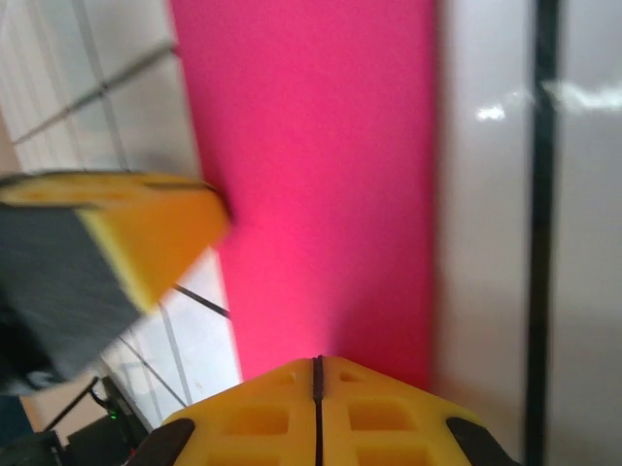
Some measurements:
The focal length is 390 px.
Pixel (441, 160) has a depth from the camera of 6.8 cm.
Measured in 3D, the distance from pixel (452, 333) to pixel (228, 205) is 8.2 cm.
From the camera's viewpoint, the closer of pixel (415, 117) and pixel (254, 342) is pixel (415, 117).
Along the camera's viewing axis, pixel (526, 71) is 5.4 cm out.
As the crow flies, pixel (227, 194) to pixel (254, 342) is 5.7 cm.
